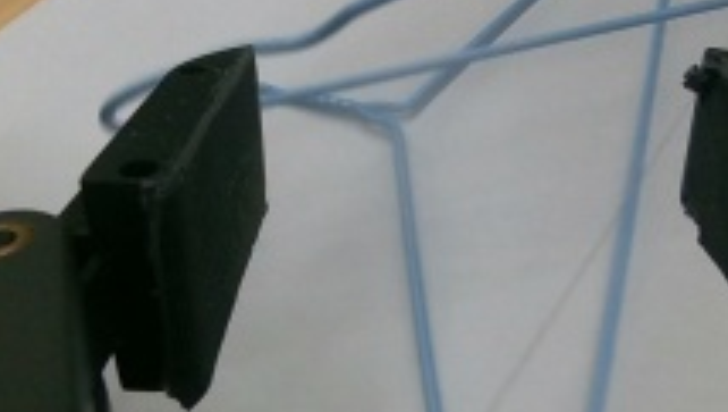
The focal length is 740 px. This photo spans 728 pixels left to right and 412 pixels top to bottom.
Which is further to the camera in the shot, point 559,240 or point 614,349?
point 559,240

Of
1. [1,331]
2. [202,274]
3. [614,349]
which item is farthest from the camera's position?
[614,349]

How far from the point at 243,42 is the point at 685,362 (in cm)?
23.8

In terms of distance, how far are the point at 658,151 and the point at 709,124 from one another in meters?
0.212

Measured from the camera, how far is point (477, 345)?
10.37 inches

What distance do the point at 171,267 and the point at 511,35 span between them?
28.8cm

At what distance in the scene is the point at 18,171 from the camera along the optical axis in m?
0.326

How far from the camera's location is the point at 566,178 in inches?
11.65

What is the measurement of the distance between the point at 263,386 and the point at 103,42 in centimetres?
19.5

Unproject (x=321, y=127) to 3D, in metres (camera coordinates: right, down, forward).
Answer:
(-0.018, -0.034, 0.322)

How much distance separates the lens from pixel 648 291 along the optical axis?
10.51 inches

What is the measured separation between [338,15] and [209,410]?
0.192 m

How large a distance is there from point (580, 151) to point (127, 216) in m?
0.253

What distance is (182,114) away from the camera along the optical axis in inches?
3.57

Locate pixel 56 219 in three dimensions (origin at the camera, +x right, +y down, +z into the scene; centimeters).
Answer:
(-3.1, 0.1, 7.9)

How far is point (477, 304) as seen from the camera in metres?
0.271

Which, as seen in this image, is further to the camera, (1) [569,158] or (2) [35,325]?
(1) [569,158]

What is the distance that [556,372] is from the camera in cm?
25.5

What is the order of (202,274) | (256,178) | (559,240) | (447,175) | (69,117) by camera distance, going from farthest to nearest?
(69,117)
(447,175)
(559,240)
(256,178)
(202,274)

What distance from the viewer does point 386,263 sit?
28.4 centimetres

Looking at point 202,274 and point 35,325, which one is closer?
point 35,325

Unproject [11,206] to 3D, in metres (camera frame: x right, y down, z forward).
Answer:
(-0.143, 0.000, 0.315)

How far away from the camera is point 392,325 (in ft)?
0.889
